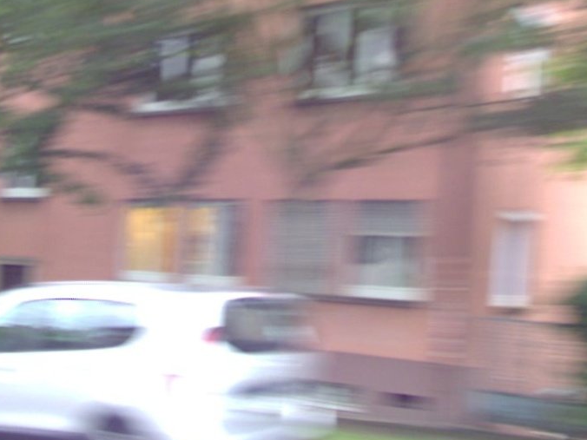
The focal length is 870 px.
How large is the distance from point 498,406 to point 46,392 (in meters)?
6.76

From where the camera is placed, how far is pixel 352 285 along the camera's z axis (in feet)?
42.3

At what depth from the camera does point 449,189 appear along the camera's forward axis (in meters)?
12.2

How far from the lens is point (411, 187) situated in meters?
12.4

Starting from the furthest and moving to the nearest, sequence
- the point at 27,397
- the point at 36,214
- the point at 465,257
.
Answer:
the point at 36,214
the point at 465,257
the point at 27,397

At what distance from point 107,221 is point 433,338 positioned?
6.40m

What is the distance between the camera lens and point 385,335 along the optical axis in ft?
40.6

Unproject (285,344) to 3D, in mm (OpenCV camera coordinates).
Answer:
(-72, 939, 6690)

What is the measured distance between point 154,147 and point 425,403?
627cm

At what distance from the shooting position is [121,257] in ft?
49.8

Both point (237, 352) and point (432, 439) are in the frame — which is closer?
point (237, 352)

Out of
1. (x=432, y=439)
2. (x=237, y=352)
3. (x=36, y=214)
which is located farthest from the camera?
(x=36, y=214)

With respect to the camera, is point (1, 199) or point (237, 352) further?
point (1, 199)

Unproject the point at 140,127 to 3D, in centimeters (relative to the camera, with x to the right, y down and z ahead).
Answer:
(-270, -158, 1515)

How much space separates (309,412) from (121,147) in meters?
9.28

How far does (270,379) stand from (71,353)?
1629mm

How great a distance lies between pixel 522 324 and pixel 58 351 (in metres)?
8.44

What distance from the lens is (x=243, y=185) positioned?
45.6ft

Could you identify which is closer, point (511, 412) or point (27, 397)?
point (27, 397)

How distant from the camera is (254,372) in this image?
6346mm

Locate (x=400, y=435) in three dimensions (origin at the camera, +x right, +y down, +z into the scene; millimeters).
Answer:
(1415, 2777, 11479)

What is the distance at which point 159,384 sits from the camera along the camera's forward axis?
6.10 m

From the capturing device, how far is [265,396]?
647 cm
